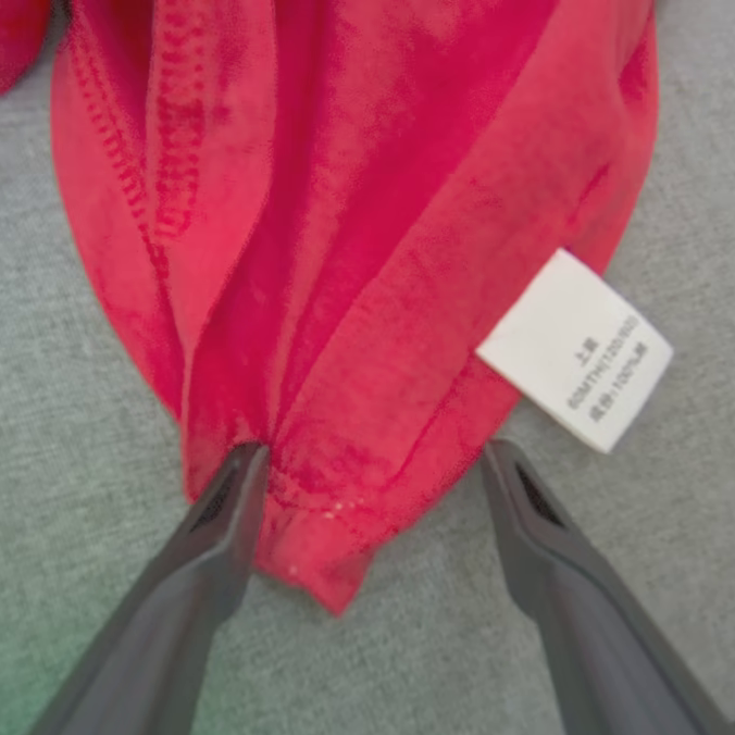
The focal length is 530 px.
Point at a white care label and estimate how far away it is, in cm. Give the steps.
Pixel: (575, 351)
Edge pixels: (518, 301), (645, 403)
Apparent span = sqrt((645 - 518)^2 + (403 - 301)^2) = 163 px
True span: about 3.6 cm
Depth = focal length * true span / apparent span = 530 * 3.6 / 163 = 11.7 cm
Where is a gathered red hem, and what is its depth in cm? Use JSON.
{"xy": [343, 219], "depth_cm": 10.9}
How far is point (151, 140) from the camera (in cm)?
9.7
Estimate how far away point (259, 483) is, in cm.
9.2
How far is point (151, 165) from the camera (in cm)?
9.7
